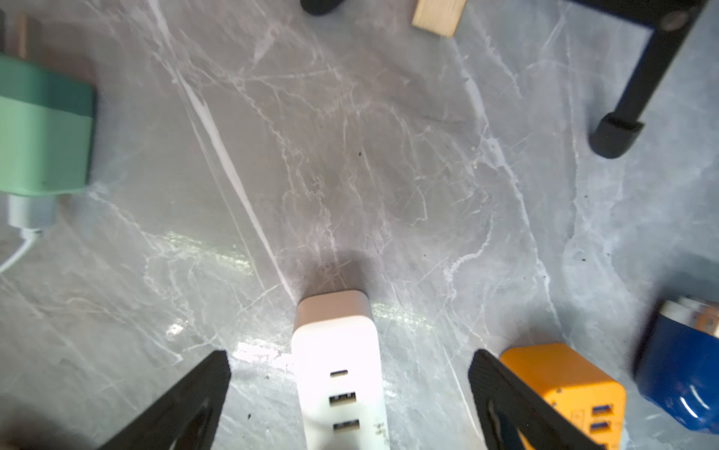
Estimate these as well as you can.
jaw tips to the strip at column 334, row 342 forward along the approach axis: 1.6 cm.
